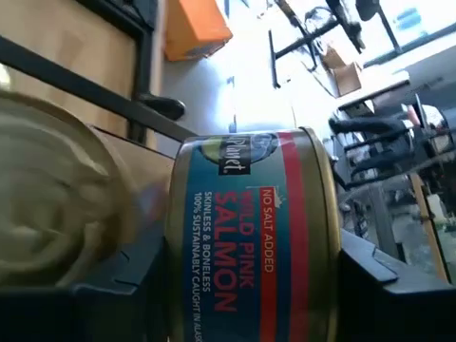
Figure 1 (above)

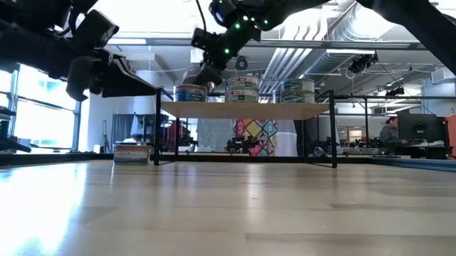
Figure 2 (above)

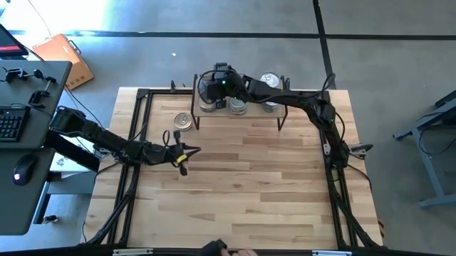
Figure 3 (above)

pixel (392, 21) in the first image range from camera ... 381cm
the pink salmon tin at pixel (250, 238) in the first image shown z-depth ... 8cm
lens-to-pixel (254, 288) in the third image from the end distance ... 8cm
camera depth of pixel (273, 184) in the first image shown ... 8cm
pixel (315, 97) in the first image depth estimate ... 361cm
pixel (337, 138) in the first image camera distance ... 360cm
